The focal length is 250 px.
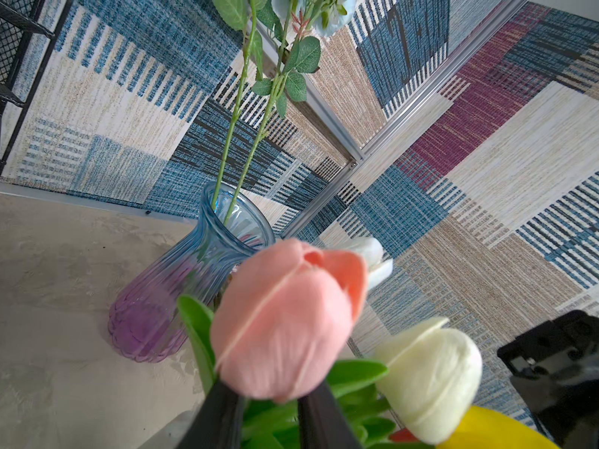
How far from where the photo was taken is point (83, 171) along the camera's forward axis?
37.1cm

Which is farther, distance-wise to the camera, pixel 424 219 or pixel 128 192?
pixel 424 219

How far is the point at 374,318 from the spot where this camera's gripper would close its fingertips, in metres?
0.79

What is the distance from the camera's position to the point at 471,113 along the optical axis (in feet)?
2.44

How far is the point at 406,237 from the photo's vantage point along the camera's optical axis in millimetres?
794

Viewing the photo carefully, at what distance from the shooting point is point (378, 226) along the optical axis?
33.03 inches

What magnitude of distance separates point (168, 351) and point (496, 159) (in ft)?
2.76

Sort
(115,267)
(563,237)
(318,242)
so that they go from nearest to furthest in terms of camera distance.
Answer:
1. (115,267)
2. (563,237)
3. (318,242)

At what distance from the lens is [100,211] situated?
0.40m

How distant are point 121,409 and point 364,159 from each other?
0.83 metres

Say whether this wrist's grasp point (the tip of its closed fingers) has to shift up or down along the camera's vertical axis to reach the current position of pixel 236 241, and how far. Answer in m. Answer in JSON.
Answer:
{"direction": "up", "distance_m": 0.034}

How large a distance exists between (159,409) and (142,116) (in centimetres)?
38.7

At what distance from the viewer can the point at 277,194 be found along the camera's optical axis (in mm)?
787

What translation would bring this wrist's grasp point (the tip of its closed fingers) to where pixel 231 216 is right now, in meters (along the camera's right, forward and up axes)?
(-0.073, 0.199, 0.058)

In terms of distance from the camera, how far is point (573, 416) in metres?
0.18

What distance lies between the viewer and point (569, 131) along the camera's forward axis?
0.64m

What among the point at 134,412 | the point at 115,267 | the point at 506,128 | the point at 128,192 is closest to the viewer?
the point at 134,412

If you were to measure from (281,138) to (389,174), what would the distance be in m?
0.40

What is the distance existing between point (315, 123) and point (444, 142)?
0.40m

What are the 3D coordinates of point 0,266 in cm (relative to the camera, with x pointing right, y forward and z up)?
(-34.0, 25.2, -4.5)

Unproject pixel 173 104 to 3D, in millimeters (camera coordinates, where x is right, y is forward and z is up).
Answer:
(-210, 394, 188)

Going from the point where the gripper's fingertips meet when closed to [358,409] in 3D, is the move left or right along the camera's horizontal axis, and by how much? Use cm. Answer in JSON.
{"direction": "right", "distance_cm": 3.2}

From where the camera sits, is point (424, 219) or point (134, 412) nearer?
point (134, 412)

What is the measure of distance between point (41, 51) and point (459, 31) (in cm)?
88.9

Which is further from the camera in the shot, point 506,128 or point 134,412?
point 506,128

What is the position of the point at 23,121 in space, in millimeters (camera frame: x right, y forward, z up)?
(-324, 259, 113)

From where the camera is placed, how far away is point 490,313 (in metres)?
0.68
